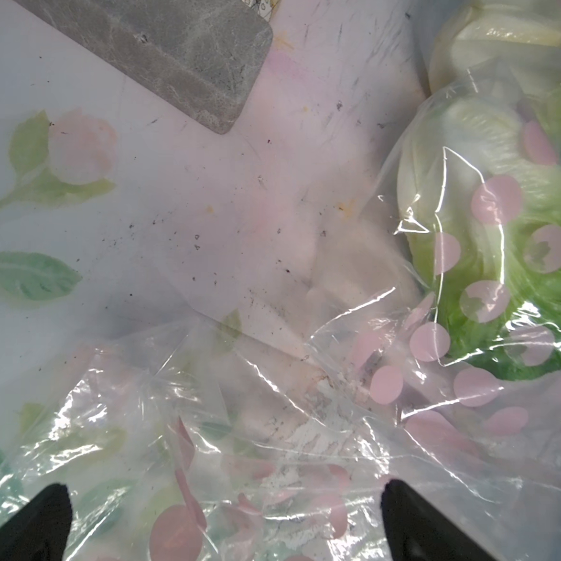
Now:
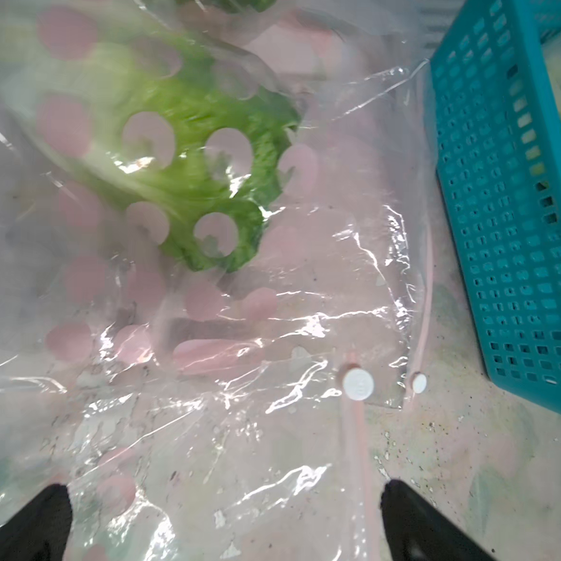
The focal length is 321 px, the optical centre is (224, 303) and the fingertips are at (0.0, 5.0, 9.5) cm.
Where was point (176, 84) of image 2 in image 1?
out of view
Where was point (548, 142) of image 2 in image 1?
out of view
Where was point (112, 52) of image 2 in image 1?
[558, 175]
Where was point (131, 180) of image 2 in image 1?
[500, 264]
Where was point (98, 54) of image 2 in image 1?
[548, 170]
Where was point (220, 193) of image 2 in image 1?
[560, 316]
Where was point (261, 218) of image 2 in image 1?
out of view
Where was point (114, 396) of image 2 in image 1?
[338, 419]
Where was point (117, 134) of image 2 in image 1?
[525, 229]
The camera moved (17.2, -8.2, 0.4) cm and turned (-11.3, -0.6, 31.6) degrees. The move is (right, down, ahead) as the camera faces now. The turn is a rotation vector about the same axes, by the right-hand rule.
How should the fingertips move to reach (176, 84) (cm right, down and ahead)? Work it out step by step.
Match in image 1: out of view, so can't triangulate
Depth by eye ≈ 15.5 cm
Right of the camera ≈ -2.4 cm
Down from the camera ≈ -9.9 cm
From the fingertips = (right, down, depth) - fingertips = (-2.4, -9.9, 15.5) - (0.0, 5.0, 9.5) = (-2.4, -14.9, 6.0) cm
Between the fingers? no
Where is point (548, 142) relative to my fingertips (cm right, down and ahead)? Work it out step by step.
Match in image 1: out of view, so can't triangulate
Depth by eye ≈ 19.5 cm
Right of the camera ≈ 19.7 cm
Down from the camera ≈ -9.2 cm
From the fingertips = (right, down, depth) - fingertips = (19.7, -9.2, 19.5) - (0.0, 5.0, 9.5) = (19.7, -14.2, 10.0) cm
Between the fingers? no
